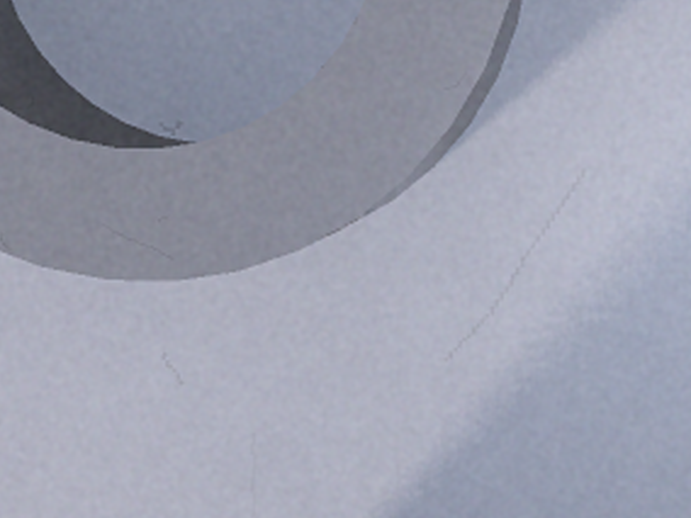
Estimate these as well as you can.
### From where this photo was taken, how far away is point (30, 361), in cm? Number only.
11.2

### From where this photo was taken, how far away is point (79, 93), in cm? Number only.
10.8

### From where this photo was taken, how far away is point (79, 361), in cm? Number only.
11.1

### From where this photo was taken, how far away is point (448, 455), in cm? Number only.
10.7

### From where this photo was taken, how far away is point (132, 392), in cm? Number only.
11.1

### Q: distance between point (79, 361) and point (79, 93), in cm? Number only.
2.1

